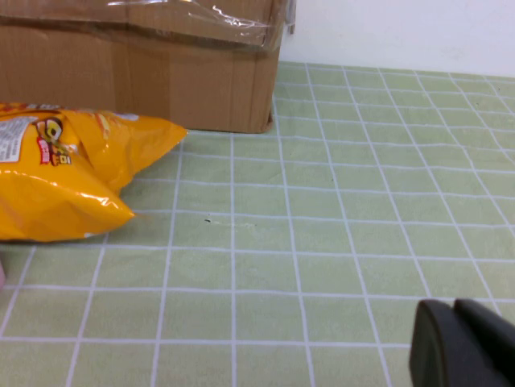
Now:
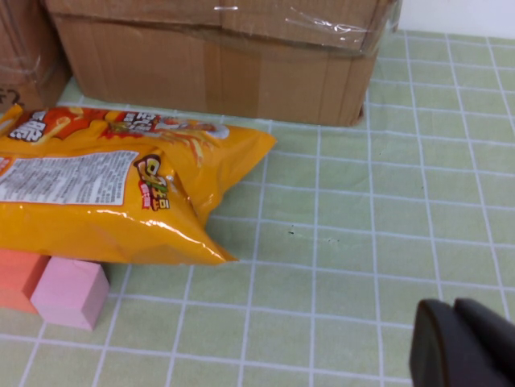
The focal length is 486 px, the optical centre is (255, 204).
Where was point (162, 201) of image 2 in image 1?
[62, 157]
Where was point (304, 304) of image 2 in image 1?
[224, 282]
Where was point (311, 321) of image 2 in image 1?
[231, 297]
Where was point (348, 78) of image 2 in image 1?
[254, 79]
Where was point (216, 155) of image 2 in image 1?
[124, 132]
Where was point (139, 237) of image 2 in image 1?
[37, 197]
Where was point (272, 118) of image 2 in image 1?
[185, 127]
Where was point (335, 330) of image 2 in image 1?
[257, 303]
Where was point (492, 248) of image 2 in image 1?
[401, 225]
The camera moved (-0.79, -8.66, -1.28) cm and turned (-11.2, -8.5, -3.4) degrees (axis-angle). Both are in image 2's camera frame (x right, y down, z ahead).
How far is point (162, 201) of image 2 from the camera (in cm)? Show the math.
In image 1: (62, 157)
Lens distortion: small
With the camera's turn undone = (62, 157) rotated by (11.2, 8.5, 3.4) degrees = (141, 53)
Parallax in y = 53 − 201 = -148 px
Pixels from centre = 53 − 204 = -151 px
Depth = (focal length × move down − pixels from centre × move ahead) ÷ parallax = (486 × (-8.66) − (-151) × (-1.28)) ÷ (-148) = (-4208.76 − 193.28) ÷ (-148) = -4402.04 ÷ (-148) = 29.7 cm
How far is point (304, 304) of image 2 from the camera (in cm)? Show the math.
In image 1: (224, 282)
Lens distortion: small
With the camera's turn undone = (224, 282) rotated by (11.2, 8.5, 3.4) degrees = (295, 186)
Parallax in y = 186 − 304 = -118 px
Pixels from centre = 186 − 204 = -18 px
Depth = (focal length × move down − pixels from centre × move ahead) ÷ parallax = (486 × (-8.66) − (-18) × (-1.28)) ÷ (-118) = (-4208.76 − 23.04) ÷ (-118) = -4231.8 ÷ (-118) = 35.9 cm
